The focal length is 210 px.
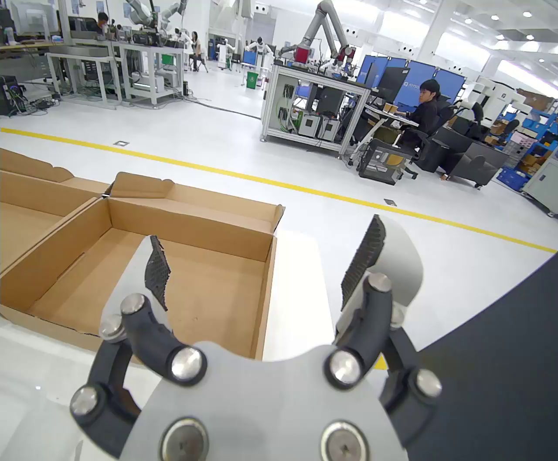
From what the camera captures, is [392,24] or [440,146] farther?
[392,24]

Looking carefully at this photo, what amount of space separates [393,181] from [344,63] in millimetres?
1859

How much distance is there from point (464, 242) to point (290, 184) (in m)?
1.81

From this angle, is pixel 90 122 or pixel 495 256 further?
pixel 90 122

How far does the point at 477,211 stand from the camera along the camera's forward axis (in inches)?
102.25

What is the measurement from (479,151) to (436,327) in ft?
11.49

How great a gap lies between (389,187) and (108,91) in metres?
4.57

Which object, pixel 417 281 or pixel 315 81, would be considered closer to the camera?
pixel 417 281

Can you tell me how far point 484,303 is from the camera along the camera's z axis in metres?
1.39

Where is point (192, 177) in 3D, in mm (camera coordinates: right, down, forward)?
(-704, -403, 1938)

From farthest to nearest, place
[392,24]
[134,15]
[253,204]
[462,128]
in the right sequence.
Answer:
[392,24] > [462,128] > [134,15] > [253,204]

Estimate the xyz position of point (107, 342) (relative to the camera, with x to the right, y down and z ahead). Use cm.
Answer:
(-5.9, 4.5, 7.5)

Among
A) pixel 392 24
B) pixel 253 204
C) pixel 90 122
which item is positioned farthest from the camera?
pixel 392 24

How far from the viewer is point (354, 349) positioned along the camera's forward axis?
0.06m

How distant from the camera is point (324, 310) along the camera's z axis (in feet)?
1.17

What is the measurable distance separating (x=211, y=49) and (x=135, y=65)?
10.530ft

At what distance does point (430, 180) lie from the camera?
10.216ft

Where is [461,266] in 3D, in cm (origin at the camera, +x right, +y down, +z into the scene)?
(162.2, 37.4, 165.9)

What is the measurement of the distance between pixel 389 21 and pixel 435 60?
155.6cm

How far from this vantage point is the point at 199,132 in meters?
2.80

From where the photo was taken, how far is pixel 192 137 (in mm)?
2632

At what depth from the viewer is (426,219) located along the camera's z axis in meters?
2.11

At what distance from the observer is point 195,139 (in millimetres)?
2610
